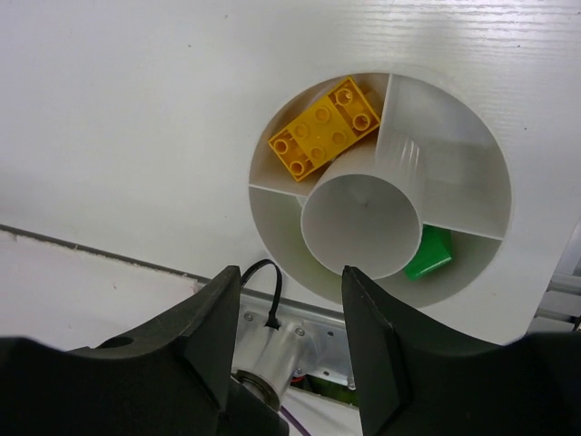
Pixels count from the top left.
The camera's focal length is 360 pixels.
Please determine whether the point at [41, 78] is closer to the camera than the point at [83, 305]. Answer: yes
Please determine whether the point at [403, 14] is closer to the camera than the point at [362, 147]. Answer: no
If I'm looking through this camera, how far away is the point at [254, 89]? Report lengths in millimeters. Answer: 290
How far is the point at [182, 113] from where the picture was taken? Report lengths in millimeters. Answer: 321
Judge whether the point at [562, 262] lies more than 100 millimeters away from the camera. Answer: yes
Can you measure the point at [362, 147] to the point at [182, 113]? Report lengths in millimeters. Answer: 192
